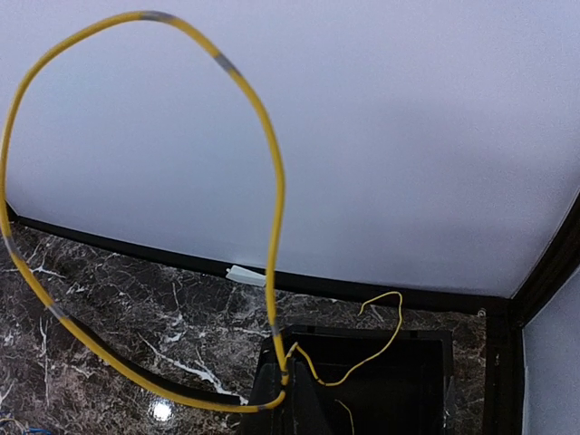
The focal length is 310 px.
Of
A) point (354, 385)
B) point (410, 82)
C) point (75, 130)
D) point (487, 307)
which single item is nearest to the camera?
point (410, 82)

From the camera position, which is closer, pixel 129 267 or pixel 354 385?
pixel 354 385

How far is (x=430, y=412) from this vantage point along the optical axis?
212 mm

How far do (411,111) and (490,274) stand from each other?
0.23m

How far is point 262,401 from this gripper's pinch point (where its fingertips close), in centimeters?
2.5

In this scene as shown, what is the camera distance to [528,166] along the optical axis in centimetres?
20.3

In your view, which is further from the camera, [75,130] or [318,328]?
[75,130]

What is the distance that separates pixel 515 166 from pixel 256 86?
9.03 inches

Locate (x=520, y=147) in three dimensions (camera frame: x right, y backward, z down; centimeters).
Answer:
(19.4, -19.6, -5.7)

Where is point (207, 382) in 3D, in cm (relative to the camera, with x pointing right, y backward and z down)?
(-8.2, -30.9, 18.4)

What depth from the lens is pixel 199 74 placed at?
24.5cm

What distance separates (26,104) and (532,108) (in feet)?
1.98

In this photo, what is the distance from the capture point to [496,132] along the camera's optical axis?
0.20 meters

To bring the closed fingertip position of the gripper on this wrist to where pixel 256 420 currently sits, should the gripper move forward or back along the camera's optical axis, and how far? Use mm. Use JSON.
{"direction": "back", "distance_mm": 31}

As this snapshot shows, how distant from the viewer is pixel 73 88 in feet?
0.96

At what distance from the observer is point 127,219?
46.5 centimetres

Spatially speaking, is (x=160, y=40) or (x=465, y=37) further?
(x=160, y=40)

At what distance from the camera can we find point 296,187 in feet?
1.01

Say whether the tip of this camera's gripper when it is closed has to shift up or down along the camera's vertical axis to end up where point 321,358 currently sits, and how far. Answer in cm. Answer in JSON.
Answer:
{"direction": "down", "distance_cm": 9.0}

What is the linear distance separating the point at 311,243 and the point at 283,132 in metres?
0.15

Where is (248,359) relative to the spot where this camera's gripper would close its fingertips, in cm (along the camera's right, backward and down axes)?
(-3.7, -23.0, 10.7)

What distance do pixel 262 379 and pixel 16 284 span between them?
674mm

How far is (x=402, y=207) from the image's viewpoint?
0.28 meters

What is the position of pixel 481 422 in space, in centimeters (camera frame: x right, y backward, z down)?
(20.0, -21.9, 20.5)

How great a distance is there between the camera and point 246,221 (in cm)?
37.1

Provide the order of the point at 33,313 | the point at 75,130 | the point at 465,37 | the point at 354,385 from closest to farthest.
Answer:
1. the point at 465,37
2. the point at 354,385
3. the point at 75,130
4. the point at 33,313

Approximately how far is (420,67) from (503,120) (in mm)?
78
